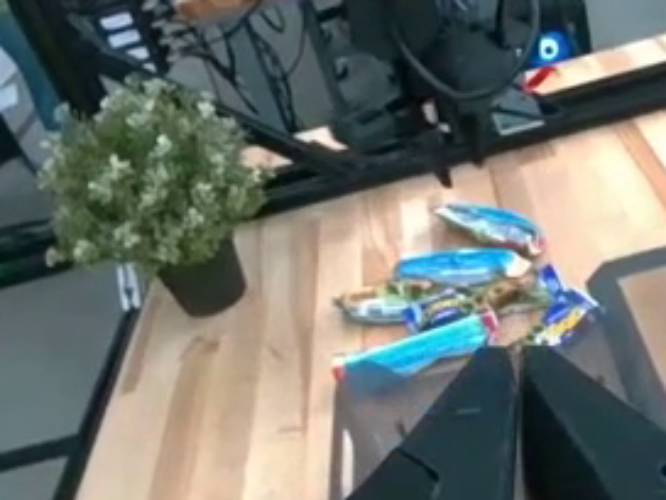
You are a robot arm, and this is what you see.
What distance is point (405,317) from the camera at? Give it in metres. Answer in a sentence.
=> In camera coordinates, point (405,317) has a depth of 0.67 m.
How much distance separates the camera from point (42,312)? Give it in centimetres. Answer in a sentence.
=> Relative to the camera, point (42,312) sits at a depth of 258 cm.
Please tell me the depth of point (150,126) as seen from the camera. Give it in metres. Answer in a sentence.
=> The camera is separated from point (150,126) by 0.67 m.
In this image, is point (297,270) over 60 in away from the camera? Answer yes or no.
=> No.
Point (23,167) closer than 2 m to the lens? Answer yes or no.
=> No.
